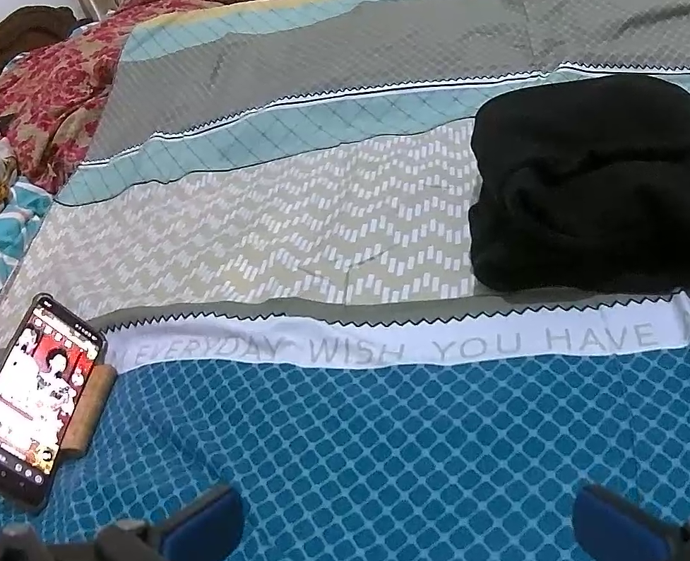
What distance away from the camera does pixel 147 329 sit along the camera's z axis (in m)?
0.39

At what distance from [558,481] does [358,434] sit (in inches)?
4.23

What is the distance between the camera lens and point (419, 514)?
0.22 meters

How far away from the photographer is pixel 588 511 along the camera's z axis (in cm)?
11.1

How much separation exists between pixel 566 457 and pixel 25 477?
344mm

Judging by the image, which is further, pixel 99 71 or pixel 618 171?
pixel 99 71

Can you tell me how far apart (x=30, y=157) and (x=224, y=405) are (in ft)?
2.24

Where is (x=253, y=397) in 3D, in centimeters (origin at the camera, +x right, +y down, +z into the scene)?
(-5.6, 6.9, 31.1)

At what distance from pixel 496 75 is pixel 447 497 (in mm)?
479

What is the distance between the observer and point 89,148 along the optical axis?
0.76 meters

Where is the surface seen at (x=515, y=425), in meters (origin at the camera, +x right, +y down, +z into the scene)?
(0.084, 0.070, 0.243)

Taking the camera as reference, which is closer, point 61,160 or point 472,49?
point 472,49

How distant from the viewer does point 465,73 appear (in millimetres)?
562

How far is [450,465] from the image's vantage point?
0.782 feet

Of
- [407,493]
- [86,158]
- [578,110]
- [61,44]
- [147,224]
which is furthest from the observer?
[61,44]

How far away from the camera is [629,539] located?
90 millimetres

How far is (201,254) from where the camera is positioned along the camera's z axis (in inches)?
18.13
